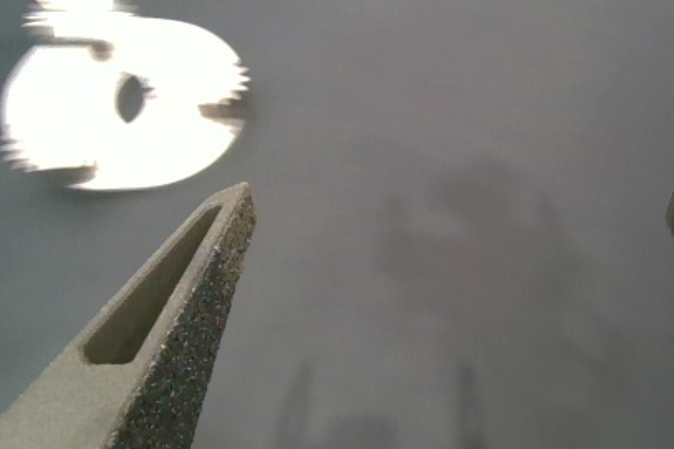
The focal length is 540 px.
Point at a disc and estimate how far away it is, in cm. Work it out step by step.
Position in the image: (91, 108)
Endpoints: (15, 68), (237, 135)
Span in the image = √((237 - 15)² + (135 - 68)²) = 232 px
True span ≈ 16.5 cm
Depth = focal length · true span / span in the image = 540 · 16.5 / 232 = 38.4 cm
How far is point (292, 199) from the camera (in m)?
0.38
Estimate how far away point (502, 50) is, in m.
0.44
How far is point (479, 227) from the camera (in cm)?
38.6
